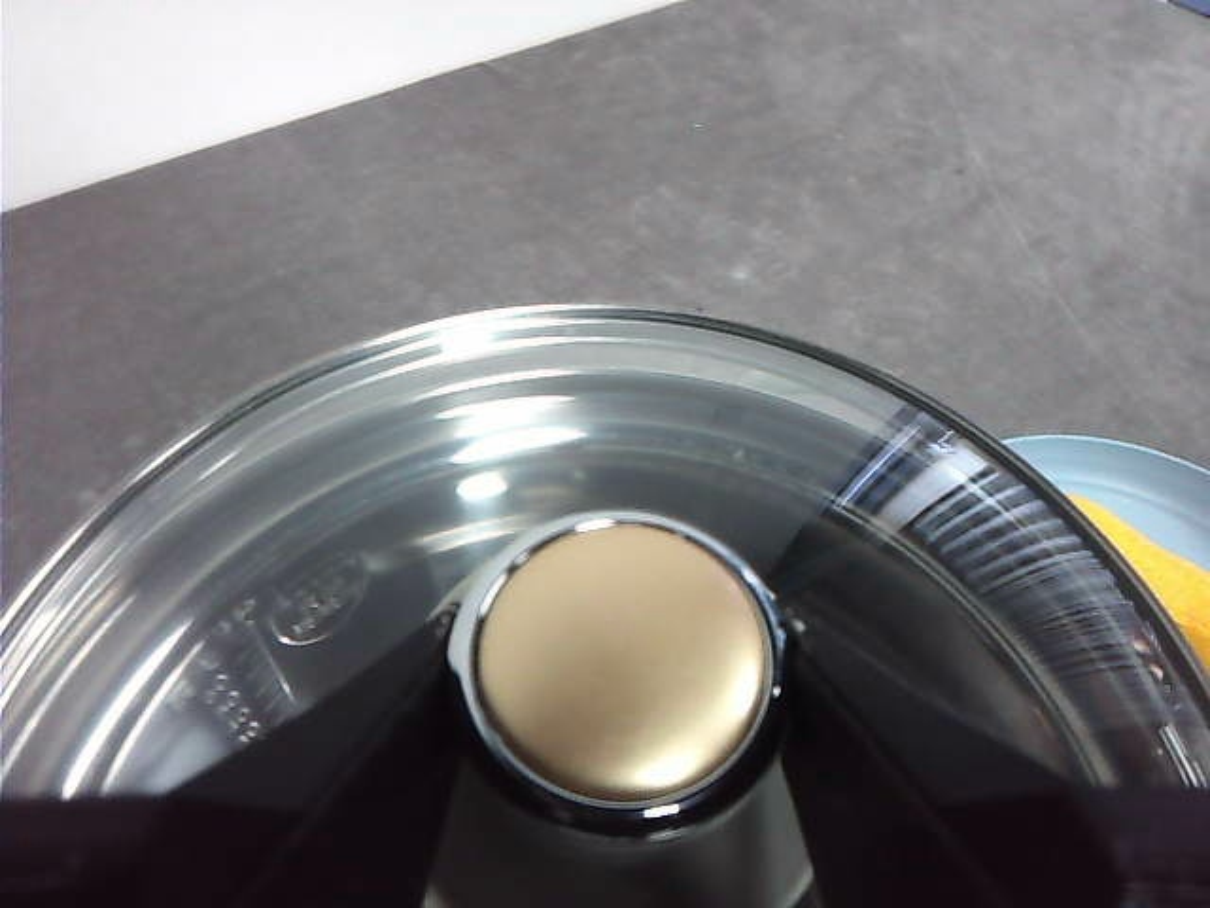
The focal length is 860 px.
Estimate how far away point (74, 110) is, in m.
0.477
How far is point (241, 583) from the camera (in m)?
0.159
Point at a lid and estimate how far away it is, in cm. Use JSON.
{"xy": [305, 530], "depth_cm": 16.5}
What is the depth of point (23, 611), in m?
0.142
